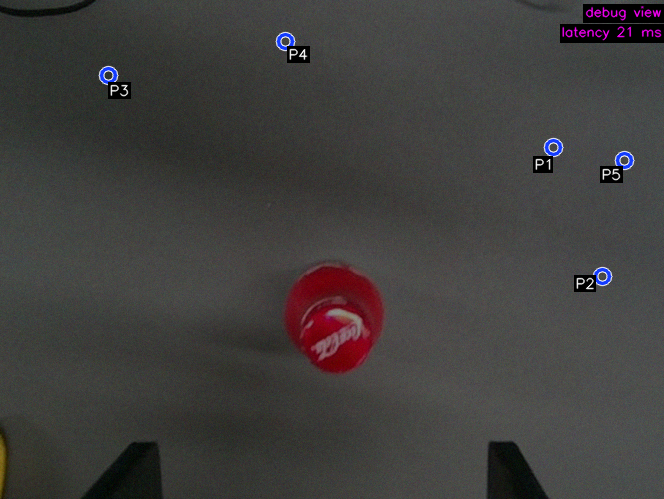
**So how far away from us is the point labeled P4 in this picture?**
About 15.3in

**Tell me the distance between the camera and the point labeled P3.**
About 15.2in

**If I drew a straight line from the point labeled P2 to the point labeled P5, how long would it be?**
About 3.4in

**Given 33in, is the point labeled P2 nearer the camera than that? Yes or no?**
Yes

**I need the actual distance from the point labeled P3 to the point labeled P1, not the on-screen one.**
About 12.4in

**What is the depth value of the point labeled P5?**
About 15.5in

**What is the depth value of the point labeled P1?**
About 15.5in

